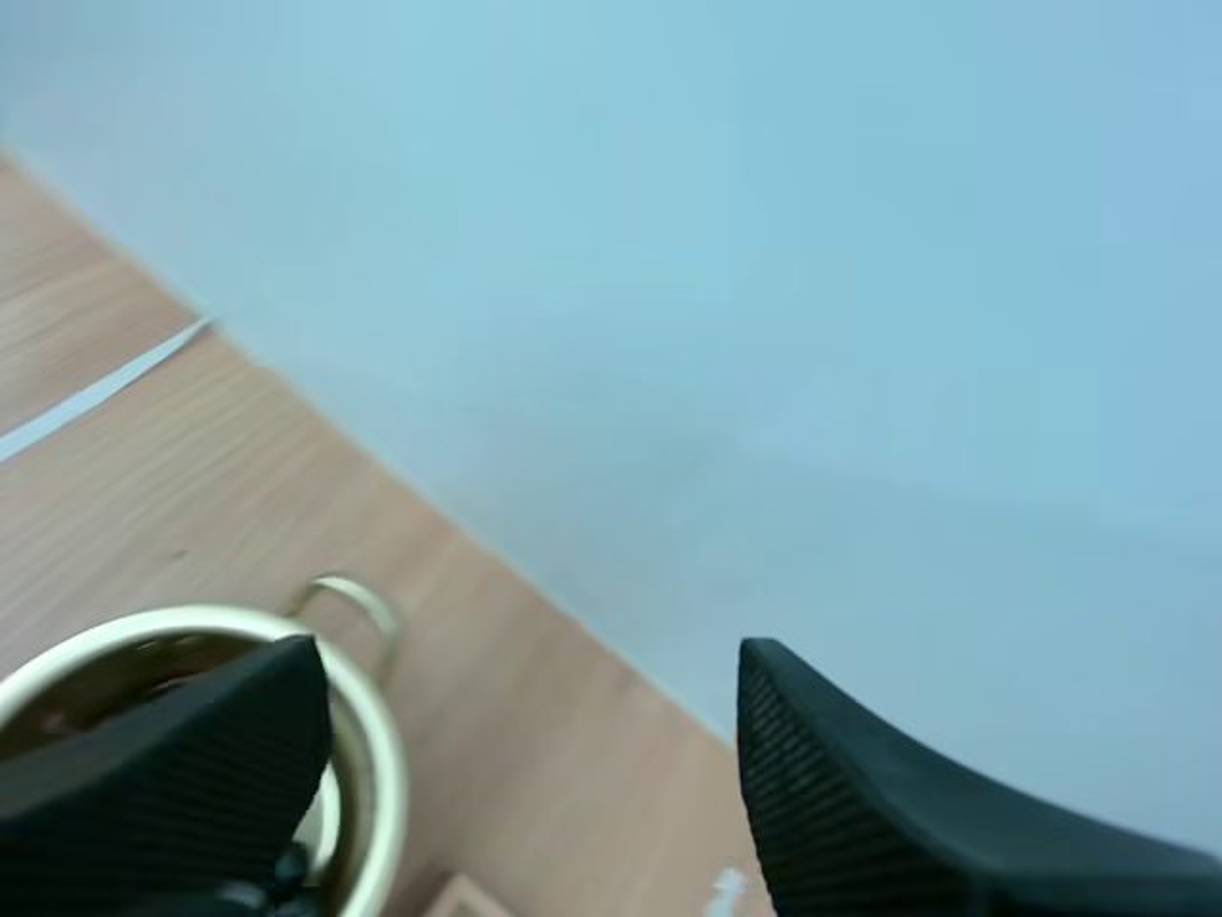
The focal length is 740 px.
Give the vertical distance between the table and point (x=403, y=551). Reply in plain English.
Relative to the table, the height of point (x=403, y=551) is 0 mm.

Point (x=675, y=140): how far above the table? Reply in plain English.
Relative to the table, the height of point (x=675, y=140) is 304 mm.

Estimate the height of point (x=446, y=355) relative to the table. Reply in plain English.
Measured up from the table, point (x=446, y=355) is at 146 mm.

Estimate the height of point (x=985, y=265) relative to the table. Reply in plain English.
Measured up from the table, point (x=985, y=265) is at 328 mm.

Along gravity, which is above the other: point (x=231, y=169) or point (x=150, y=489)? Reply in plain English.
Of point (x=231, y=169) and point (x=150, y=489), point (x=231, y=169) is higher.

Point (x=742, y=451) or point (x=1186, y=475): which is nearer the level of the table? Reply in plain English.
Of point (x=742, y=451) and point (x=1186, y=475), point (x=742, y=451) is lower.

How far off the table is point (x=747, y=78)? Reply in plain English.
Point (x=747, y=78) is 331 mm above the table.

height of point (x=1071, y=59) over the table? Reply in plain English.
Relative to the table, the height of point (x=1071, y=59) is 374 mm.

